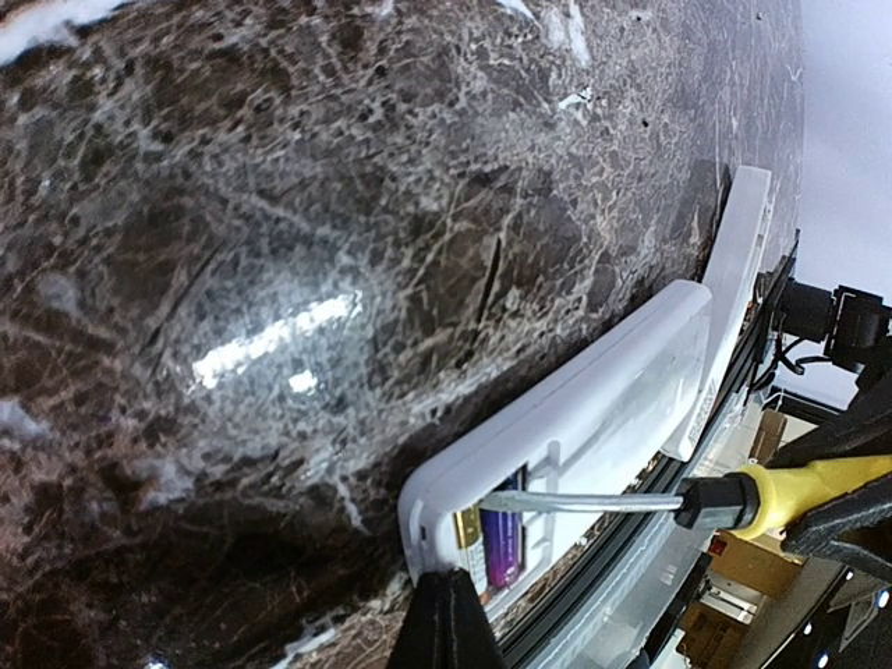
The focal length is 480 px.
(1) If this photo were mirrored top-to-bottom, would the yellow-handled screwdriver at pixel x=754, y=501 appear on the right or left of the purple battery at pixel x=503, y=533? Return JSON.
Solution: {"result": "right"}
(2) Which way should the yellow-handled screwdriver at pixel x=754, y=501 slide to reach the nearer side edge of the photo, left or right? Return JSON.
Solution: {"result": "right"}
